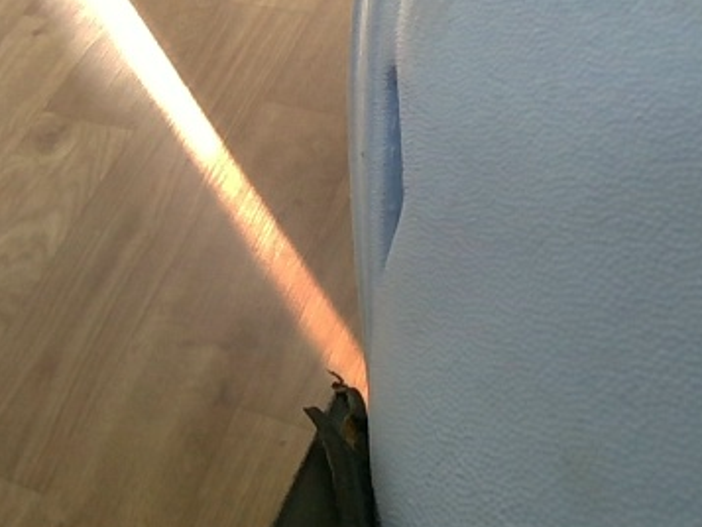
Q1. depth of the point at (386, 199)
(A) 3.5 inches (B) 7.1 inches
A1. (A) 3.5 inches

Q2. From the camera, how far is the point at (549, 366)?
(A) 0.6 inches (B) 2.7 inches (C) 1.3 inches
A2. (B) 2.7 inches

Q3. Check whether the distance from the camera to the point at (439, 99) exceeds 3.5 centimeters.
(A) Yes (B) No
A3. (A) Yes

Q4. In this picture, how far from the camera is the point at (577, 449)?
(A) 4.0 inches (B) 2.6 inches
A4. (B) 2.6 inches

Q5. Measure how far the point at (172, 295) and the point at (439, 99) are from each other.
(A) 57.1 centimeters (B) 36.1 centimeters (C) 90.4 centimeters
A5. (A) 57.1 centimeters

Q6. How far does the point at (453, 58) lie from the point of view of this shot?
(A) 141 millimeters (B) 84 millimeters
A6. (B) 84 millimeters

